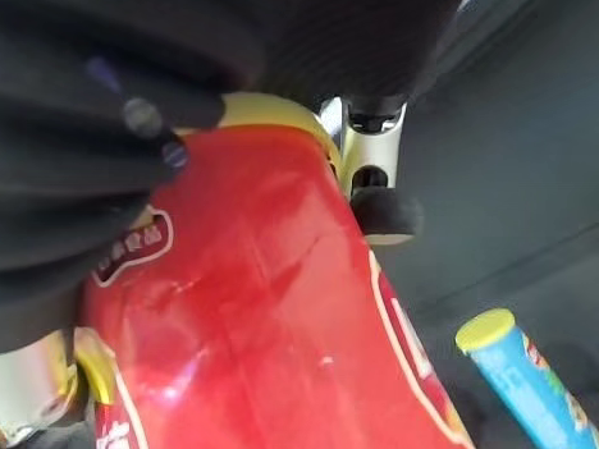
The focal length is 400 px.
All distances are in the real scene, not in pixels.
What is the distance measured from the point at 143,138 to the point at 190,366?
3.8 centimetres

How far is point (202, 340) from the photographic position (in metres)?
0.068

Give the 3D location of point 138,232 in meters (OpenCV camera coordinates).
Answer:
(-0.030, 0.001, 0.073)

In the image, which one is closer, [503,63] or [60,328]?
[60,328]

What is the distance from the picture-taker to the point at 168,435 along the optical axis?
2.49 inches

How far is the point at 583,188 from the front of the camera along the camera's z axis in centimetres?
52.0

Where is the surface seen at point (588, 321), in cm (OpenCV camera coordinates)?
(36.3, 12.5, 55.7)

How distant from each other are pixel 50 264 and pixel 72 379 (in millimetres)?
31

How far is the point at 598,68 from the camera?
0.479m

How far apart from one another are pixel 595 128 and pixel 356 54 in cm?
52.8

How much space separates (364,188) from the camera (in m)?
0.127

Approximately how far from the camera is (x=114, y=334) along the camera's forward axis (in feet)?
0.229

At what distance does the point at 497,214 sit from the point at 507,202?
20 millimetres

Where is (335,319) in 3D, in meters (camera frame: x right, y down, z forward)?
(0.006, 0.017, 0.073)

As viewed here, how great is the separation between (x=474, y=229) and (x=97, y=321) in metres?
0.595

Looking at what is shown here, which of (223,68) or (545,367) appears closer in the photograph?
(223,68)

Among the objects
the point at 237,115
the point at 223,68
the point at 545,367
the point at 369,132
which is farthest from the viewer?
the point at 545,367

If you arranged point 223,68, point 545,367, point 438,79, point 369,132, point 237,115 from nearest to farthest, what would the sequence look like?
point 223,68
point 237,115
point 369,132
point 545,367
point 438,79

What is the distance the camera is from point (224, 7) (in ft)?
0.181

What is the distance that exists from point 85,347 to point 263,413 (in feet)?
0.120

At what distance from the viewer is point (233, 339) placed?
6.8 cm

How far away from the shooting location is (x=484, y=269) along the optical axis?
0.608 metres

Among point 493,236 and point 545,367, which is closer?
point 545,367
